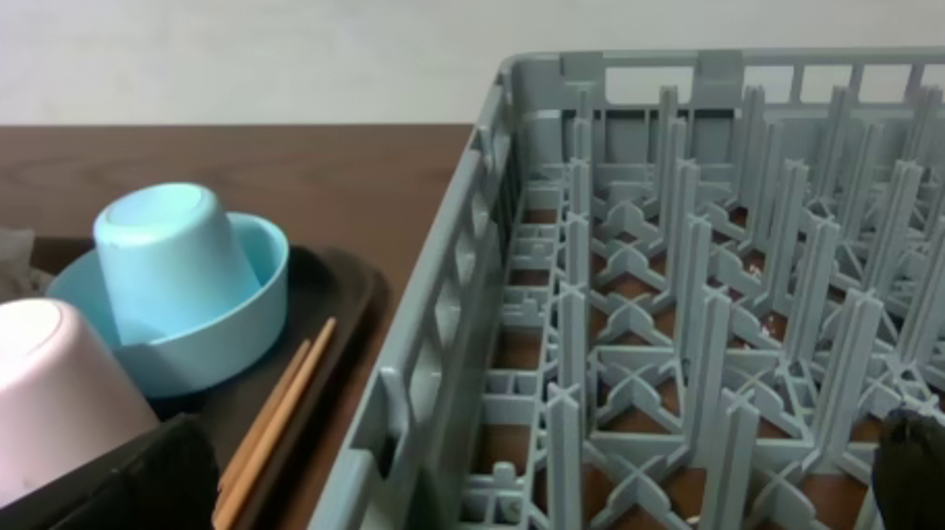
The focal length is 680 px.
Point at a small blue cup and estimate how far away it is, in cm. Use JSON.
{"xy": [179, 276], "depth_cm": 31.0}
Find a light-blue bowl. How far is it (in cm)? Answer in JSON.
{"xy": [179, 365], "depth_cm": 32.3}
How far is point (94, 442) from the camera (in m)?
0.255
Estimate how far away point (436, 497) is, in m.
0.234
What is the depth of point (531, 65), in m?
0.448
